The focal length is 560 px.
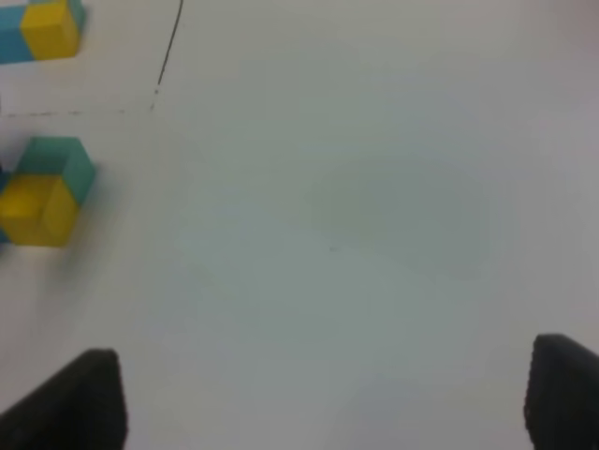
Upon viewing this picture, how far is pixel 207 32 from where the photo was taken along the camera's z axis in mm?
498

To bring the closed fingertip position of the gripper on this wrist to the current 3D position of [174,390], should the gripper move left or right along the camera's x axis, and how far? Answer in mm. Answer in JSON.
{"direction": "left", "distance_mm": 70}

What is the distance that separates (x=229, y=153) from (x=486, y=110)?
189 millimetres

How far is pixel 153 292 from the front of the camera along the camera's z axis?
33.9 cm

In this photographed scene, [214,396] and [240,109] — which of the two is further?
[240,109]

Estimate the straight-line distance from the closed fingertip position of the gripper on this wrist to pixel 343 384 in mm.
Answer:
183

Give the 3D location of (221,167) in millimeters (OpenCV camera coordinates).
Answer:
(-54, -43, 399)

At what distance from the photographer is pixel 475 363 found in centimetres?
29.7

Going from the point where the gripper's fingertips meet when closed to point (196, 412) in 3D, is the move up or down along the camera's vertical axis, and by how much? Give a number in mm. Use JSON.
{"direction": "down", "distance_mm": 63}

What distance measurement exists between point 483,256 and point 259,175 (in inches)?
6.17

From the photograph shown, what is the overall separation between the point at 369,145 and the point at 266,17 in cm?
18.3

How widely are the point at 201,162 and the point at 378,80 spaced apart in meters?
0.154

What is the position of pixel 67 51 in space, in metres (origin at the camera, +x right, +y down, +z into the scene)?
(-0.194, -0.150, 0.481)

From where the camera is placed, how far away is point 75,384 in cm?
9.9

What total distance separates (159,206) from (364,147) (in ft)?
0.487

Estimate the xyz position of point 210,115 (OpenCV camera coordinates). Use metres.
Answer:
(-0.067, -0.086, 0.433)

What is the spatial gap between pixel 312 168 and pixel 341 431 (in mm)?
182

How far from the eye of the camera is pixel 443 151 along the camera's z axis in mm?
393

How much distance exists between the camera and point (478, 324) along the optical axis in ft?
1.020

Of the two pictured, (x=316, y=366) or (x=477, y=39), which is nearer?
(x=316, y=366)

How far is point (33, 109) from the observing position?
0.447m

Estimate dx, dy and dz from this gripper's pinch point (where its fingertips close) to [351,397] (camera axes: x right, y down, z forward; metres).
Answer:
(0.023, 0.055, 0.170)

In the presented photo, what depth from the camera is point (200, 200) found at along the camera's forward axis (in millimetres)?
382

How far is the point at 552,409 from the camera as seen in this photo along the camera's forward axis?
108 mm

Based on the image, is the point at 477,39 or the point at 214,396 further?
the point at 477,39
